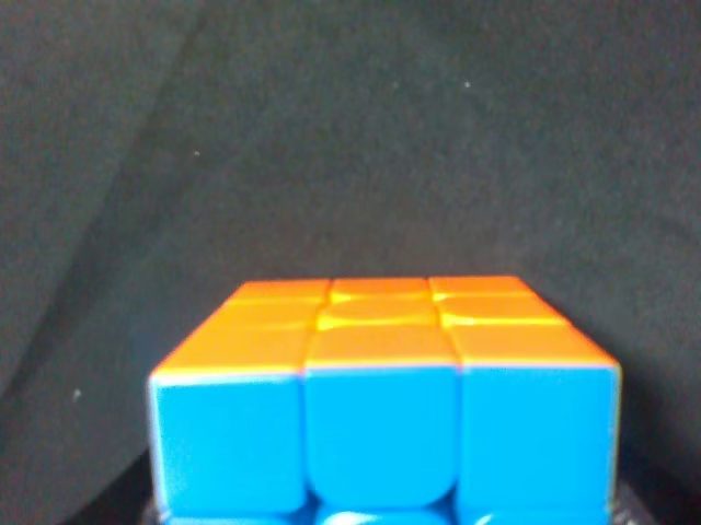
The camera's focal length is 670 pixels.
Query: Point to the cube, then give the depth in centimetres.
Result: x=383, y=406, 8.3 cm
